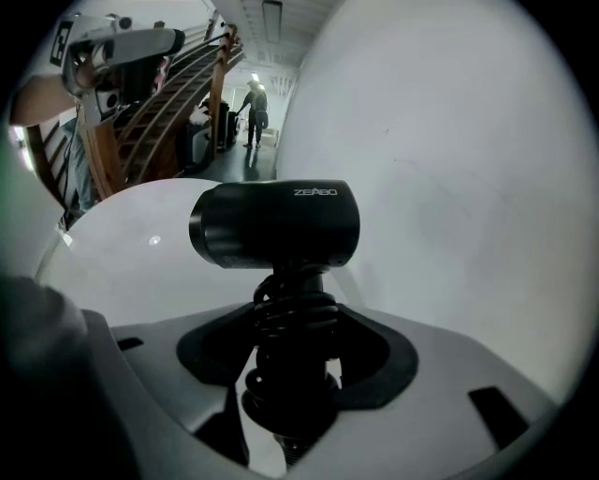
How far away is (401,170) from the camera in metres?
0.168

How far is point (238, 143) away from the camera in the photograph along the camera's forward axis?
9.407ft

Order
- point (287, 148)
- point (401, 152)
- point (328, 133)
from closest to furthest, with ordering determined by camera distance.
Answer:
1. point (401, 152)
2. point (328, 133)
3. point (287, 148)

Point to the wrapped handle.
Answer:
(292,322)

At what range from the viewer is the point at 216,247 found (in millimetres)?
95

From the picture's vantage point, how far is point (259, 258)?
0.325 ft

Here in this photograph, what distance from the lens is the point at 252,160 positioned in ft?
7.560

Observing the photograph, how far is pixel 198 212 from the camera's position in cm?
9.5

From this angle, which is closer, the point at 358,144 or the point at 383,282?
the point at 383,282

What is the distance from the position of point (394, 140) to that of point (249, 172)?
2.172 meters

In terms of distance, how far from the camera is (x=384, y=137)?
199mm

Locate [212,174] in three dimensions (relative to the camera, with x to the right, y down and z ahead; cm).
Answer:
(-123.4, -89.3, 173.1)

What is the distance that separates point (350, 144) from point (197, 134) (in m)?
2.026

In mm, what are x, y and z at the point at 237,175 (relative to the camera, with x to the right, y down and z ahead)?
(-896, -888, 1840)

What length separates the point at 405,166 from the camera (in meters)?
0.162

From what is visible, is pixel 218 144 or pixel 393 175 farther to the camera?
pixel 218 144

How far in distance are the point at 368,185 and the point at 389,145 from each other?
0.260 feet

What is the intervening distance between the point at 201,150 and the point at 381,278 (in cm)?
237.4

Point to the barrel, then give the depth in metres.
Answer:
(223, 127), 2.118 metres
